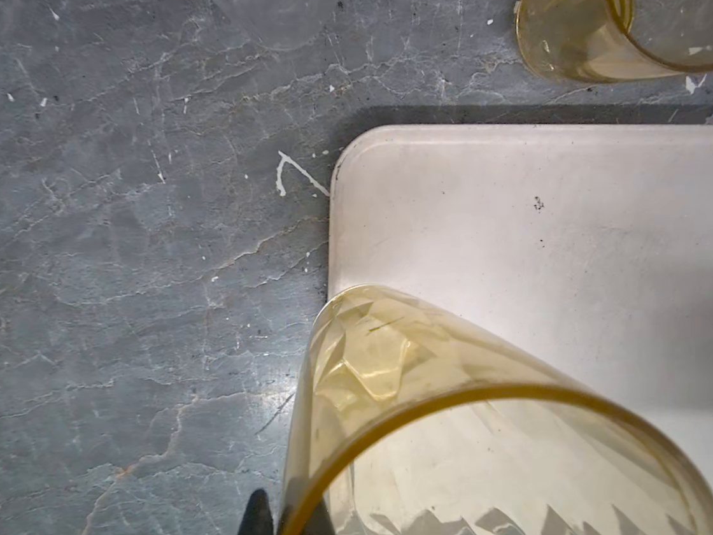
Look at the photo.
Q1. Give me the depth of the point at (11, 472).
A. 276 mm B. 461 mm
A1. A

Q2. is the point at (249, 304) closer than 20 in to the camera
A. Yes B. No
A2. A

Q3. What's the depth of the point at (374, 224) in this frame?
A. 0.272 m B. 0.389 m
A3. A

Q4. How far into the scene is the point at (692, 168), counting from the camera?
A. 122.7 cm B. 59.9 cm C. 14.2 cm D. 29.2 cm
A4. D

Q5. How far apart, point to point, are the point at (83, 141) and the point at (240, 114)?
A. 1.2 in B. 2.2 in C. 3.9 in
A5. C

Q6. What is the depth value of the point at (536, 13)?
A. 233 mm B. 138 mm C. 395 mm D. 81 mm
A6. A

